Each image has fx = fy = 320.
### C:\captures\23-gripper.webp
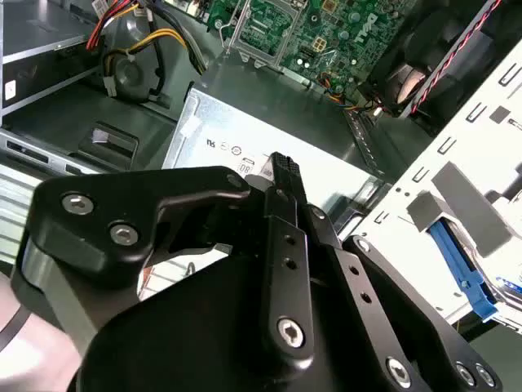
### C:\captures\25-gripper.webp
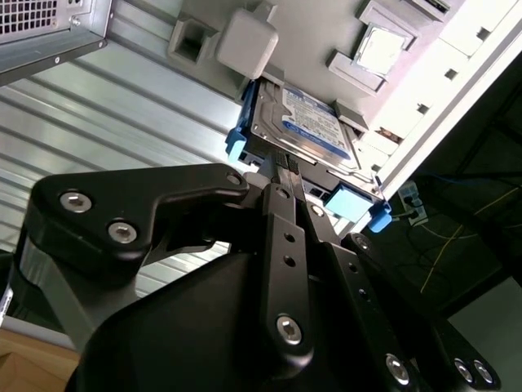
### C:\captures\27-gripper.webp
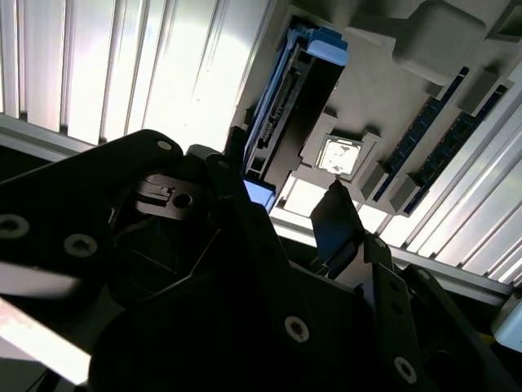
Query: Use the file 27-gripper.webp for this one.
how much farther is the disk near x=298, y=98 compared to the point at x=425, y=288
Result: It's 3.5 cm deeper.
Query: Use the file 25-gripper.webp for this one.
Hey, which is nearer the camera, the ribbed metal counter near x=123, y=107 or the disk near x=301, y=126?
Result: The disk is closest.
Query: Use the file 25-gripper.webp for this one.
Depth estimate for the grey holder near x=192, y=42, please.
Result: Somewhere near 29.5 cm.
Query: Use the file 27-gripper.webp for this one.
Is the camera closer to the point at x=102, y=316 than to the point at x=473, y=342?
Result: Yes.
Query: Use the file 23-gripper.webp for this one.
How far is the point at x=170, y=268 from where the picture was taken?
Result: It's 50.4 cm away.
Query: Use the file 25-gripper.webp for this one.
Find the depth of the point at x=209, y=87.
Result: 33.5 cm or so.
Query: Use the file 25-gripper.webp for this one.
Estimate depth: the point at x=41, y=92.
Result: Approximately 34.9 cm.
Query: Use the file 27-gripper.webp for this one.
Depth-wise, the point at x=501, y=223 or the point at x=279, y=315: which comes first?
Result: Should be the point at x=279, y=315.
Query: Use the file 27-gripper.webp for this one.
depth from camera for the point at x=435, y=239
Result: Close to 37.8 cm.
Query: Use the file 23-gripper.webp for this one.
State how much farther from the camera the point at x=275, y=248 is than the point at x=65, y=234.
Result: That's about 2.0 cm.
